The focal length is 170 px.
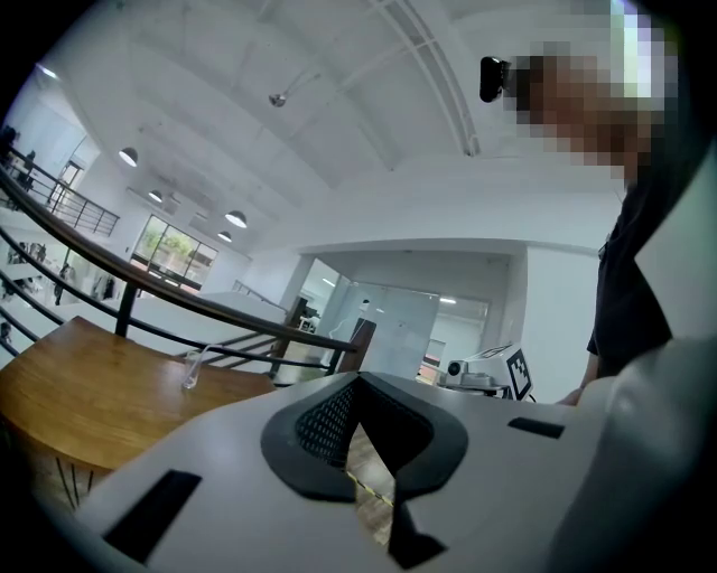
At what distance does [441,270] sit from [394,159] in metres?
2.206

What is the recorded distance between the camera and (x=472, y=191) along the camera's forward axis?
133.0 centimetres

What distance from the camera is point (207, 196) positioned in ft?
14.351

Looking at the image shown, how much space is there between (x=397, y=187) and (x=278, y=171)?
292.0cm

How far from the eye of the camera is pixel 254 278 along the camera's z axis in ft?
16.843

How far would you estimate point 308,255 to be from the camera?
3782 millimetres

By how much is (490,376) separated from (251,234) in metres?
7.827

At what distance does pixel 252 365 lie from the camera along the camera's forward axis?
87.90 inches

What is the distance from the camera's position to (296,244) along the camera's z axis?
332.7 centimetres

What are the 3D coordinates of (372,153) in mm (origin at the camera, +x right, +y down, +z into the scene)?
(254, -2148, 2289)

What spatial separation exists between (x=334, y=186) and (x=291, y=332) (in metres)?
3.308

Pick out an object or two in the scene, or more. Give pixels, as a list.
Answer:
- cup (192, 370)

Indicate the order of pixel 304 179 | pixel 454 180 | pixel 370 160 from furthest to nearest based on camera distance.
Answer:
pixel 304 179, pixel 370 160, pixel 454 180

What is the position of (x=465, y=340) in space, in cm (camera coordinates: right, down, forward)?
(337.3, 163.6, 462.1)

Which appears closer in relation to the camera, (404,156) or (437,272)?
(404,156)

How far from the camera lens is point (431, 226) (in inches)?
58.21

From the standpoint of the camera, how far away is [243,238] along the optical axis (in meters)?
6.324

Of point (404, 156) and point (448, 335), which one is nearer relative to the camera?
point (404, 156)
